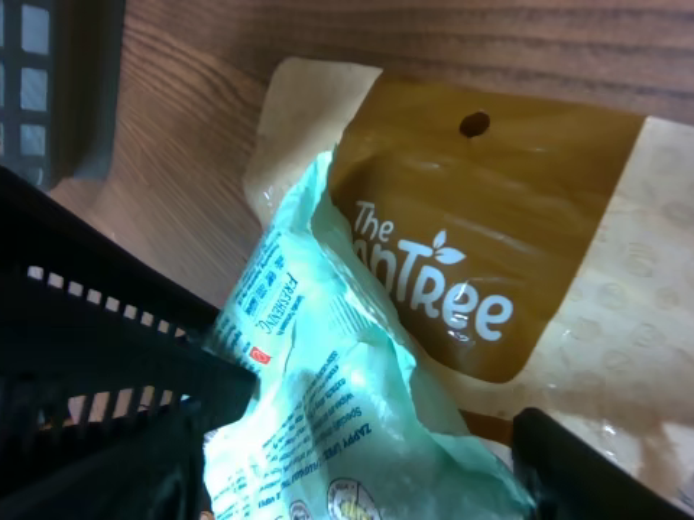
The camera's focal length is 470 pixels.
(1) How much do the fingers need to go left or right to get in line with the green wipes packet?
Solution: 0.004 metres left, more or less.
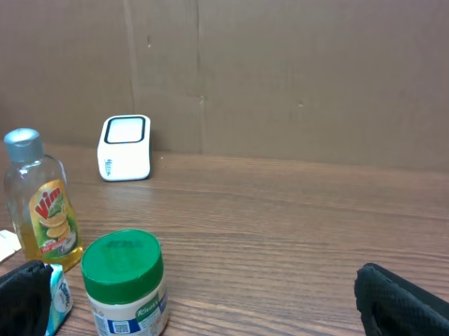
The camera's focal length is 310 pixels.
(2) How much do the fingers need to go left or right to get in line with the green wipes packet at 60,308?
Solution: 0.141 metres left, more or less.
